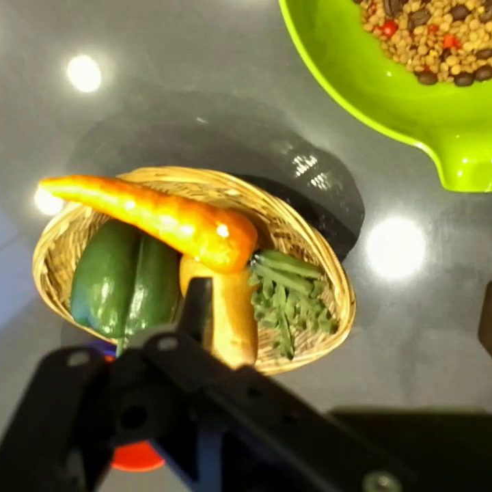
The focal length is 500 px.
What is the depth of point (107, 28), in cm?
35.3
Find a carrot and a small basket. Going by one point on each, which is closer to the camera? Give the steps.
Carrot: at (210, 233), depth ~ 30.8 cm
Small basket: at (286, 234), depth ~ 34.1 cm
Comparison: 30.8 < 34.1
Closer to the camera: carrot
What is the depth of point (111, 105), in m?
0.381
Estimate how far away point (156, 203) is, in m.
0.309
